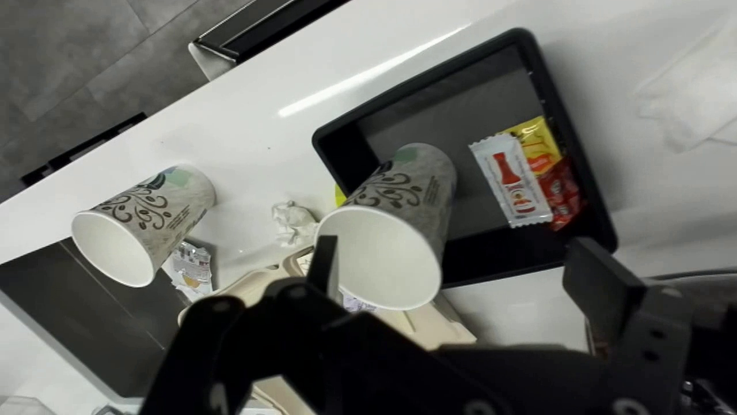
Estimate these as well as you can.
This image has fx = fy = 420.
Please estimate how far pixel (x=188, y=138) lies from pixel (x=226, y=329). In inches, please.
15.1 in.
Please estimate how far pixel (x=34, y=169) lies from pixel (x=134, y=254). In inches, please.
88.2 in.
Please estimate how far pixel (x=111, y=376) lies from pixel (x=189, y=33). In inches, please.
41.3 in.
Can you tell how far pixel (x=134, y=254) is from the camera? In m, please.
0.388 m.
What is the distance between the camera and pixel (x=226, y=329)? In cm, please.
9.9 cm.
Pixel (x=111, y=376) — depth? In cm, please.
102.4 cm.
